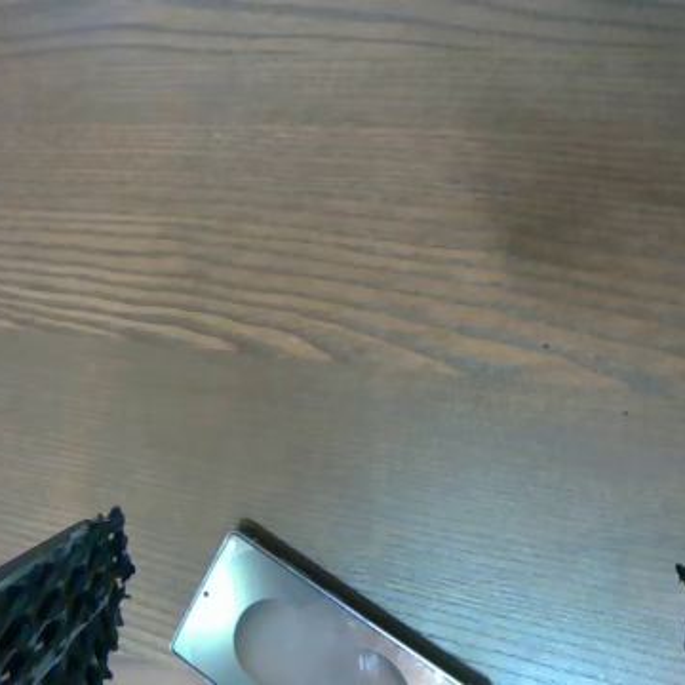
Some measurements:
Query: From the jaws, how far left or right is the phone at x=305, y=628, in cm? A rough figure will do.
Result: Roughly 6 cm to the left.
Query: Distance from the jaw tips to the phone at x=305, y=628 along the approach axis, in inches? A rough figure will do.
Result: About 6 in, forward only.
